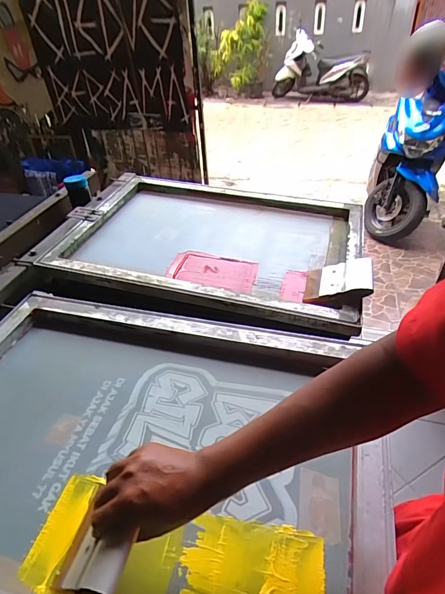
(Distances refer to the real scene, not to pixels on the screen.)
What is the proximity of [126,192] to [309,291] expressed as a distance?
0.59 metres

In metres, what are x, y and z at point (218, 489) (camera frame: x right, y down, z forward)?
(-0.004, 0.192, 0.374)

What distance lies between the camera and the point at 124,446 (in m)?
0.52

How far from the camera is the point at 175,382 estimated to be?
60.2cm

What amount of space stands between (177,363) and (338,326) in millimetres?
283

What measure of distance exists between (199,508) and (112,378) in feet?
1.01

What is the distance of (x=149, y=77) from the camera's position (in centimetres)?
253.7

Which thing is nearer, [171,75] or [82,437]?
[82,437]

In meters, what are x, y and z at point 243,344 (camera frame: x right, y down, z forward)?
(0.035, 0.079, 0.628)

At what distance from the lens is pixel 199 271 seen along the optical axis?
0.80 meters

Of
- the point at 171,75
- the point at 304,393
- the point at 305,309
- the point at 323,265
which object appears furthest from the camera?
the point at 171,75

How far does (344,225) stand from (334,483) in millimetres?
635

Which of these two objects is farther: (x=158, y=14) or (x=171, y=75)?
(x=171, y=75)

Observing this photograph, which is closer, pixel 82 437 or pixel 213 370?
pixel 82 437

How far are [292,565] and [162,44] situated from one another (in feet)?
8.61

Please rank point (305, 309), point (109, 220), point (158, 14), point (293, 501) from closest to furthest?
point (293, 501) < point (305, 309) < point (109, 220) < point (158, 14)

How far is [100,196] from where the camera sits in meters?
1.07

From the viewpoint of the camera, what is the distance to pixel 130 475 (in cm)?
36.9

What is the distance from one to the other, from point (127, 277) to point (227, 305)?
0.21 meters

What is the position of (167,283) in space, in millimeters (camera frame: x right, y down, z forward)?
(-109, -27, 738)

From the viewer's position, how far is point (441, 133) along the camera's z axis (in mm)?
2144

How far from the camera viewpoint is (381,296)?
2.12 meters

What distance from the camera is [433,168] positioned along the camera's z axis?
2.39 metres
